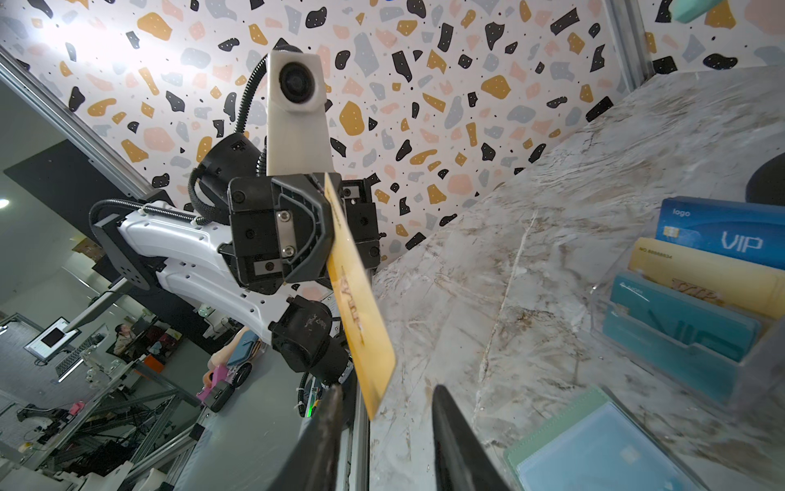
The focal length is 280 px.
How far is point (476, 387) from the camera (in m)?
0.319
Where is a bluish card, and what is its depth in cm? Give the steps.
Location: (685, 318)
Edge pixels: (674, 339), (690, 296)
Size in the image = sqrt((690 - 674)^2 + (339 - 296)^2) = 46 px
True size ≈ 3.4 cm
Distance from the camera = focal length * true size / size in the image = 280 * 3.4 / 46 = 20.7 cm
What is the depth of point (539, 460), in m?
0.230
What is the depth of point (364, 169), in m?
0.669
